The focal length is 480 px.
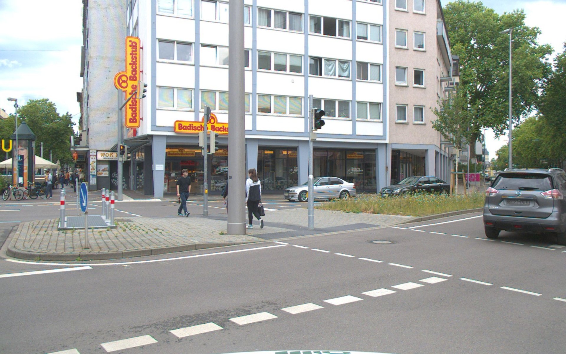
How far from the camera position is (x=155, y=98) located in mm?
29461

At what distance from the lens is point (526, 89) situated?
6879cm

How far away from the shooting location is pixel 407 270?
7.93 metres

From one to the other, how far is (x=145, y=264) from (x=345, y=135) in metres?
27.5

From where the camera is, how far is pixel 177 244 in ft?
33.2

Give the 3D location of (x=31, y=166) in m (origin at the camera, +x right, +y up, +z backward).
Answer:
(-18.94, 0.51, -35.17)

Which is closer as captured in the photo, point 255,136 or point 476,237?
point 476,237

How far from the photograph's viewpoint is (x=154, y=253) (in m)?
9.54

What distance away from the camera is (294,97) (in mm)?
33351

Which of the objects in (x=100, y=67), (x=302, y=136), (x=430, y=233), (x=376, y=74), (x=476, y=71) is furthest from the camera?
(x=476, y=71)

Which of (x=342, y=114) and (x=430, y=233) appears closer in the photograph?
(x=430, y=233)

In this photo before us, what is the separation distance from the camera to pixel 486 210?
10994mm

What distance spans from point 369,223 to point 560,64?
6740 centimetres

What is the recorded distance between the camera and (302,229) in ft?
44.7

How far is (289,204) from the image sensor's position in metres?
24.6

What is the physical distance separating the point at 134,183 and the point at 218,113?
14.0 m

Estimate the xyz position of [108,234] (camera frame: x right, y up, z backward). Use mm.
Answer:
(-4479, -1449, -11885)

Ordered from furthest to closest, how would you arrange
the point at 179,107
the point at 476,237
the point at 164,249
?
1. the point at 179,107
2. the point at 476,237
3. the point at 164,249

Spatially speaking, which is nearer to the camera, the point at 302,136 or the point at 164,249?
the point at 164,249

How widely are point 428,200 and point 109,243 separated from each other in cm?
1273

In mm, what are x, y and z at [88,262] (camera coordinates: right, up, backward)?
(-3617, -1530, -8636)

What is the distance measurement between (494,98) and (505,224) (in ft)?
220

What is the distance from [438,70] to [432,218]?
2899 centimetres
